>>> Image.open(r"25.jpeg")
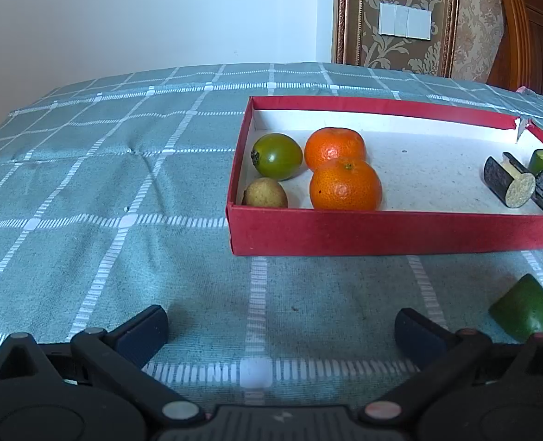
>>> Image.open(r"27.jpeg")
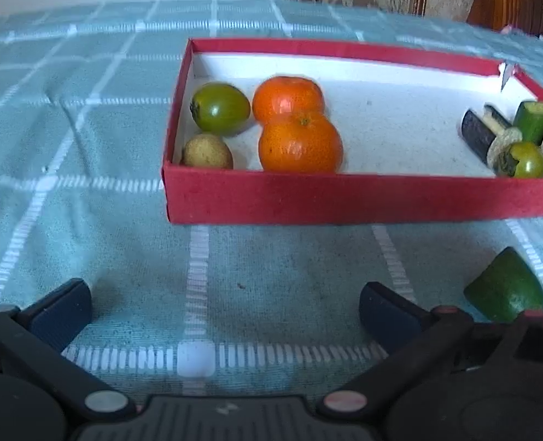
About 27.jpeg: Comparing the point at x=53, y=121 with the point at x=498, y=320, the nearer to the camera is the point at x=498, y=320.
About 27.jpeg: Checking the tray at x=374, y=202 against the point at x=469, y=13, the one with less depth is the tray at x=374, y=202.
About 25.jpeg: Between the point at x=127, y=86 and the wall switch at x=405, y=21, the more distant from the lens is the wall switch at x=405, y=21.
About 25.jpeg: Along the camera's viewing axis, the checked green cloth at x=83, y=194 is 0.246 m out.
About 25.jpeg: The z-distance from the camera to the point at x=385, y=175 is 0.258 m.
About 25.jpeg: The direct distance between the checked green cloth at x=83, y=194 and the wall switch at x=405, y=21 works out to 0.888 m.
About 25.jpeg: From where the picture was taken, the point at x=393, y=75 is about 0.555 m away.
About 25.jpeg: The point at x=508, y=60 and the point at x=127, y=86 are 1.116 m apart.
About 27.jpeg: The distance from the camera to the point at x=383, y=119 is 0.286 m.
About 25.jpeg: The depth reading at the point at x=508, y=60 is 0.852 m.
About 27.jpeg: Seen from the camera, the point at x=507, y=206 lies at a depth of 0.202 m.
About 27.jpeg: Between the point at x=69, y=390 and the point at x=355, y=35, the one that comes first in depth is the point at x=69, y=390.
